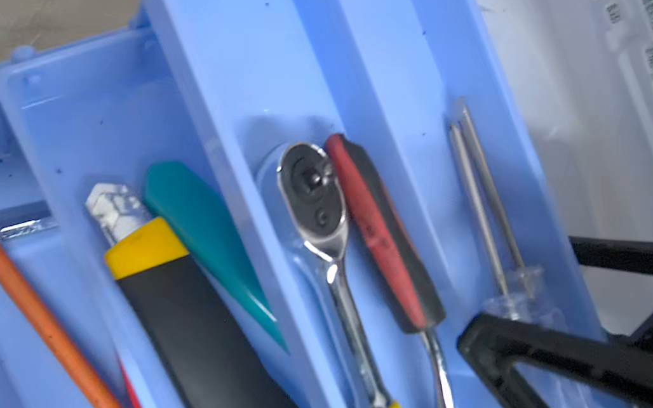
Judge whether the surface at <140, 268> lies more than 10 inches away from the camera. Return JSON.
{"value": false}
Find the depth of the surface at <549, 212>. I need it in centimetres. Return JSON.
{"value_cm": 20}
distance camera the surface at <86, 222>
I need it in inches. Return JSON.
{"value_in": 6}
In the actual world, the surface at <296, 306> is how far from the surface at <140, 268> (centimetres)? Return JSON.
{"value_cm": 6}
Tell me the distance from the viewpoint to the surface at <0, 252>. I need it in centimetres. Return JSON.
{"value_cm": 19}
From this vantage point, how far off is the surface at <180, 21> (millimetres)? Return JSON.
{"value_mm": 111}
